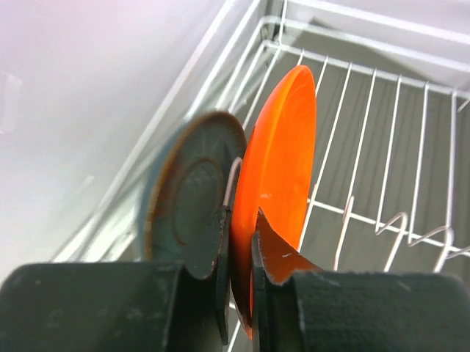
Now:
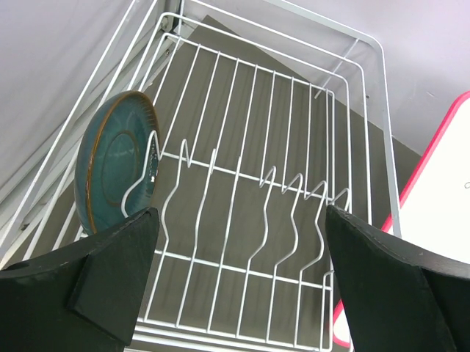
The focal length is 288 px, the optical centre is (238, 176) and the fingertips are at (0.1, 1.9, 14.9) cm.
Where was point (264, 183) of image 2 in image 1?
[385, 230]
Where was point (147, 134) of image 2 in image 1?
[232, 161]
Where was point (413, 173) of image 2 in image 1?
out of view
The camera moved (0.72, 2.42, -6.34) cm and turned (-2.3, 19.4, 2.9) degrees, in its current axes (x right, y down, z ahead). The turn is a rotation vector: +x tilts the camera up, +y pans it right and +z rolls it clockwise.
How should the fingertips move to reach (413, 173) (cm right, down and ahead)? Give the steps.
Same point in image 1: out of view, so can't triangulate
Depth ≈ 28.0 cm
Right of the camera ≈ 17.2 cm
Down from the camera ≈ -0.3 cm
From the fingertips = (right, down, depth) - fingertips = (17.2, -0.3, 28.0) - (0.1, 1.9, 14.9) = (17.1, -2.2, 13.1) cm
Between the fingers? no
